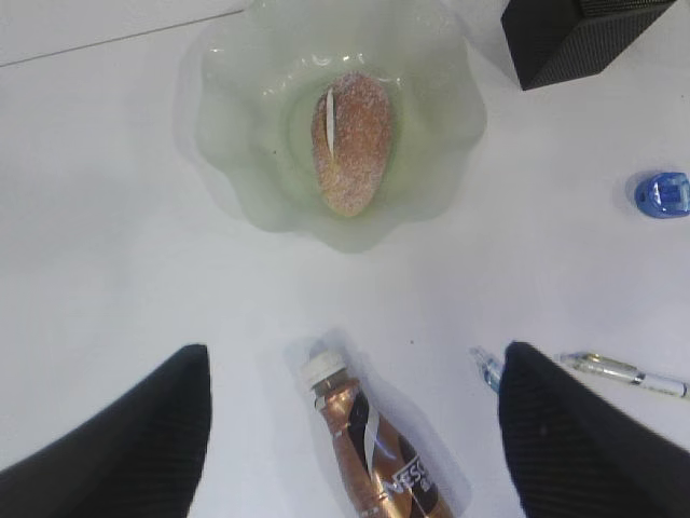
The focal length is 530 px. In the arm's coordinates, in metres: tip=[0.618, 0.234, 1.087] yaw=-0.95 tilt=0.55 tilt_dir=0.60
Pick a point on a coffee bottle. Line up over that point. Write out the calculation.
Coffee bottle: at (372, 447)
Where the gripper would land: (343, 349)
Gap right in the picture ≈ 0.020 m
Gap up in the picture ≈ -0.065 m
Picture right, in the arm's axes = (cos(yaw), sin(yaw)) = (cos(-0.95), sin(-0.95)) = (0.582, -0.813)
Picture up, in the arm's axes = (-sin(yaw), cos(yaw)) = (0.813, 0.582)
Move = gap right × picture right + gap up × picture up = 0.020 × (0.582, -0.813) + (-0.065) × (0.813, 0.582) = (-0.041, -0.054) m
Goal = tip + move = (0.618, 0.234) + (-0.041, -0.054) = (0.577, 0.180) m
Length of the move = √((-0.041)² + (-0.054)²) = 0.068 m
Lined up before the move (within 0.02 m)? 0.068 ≥ 0.02, so no
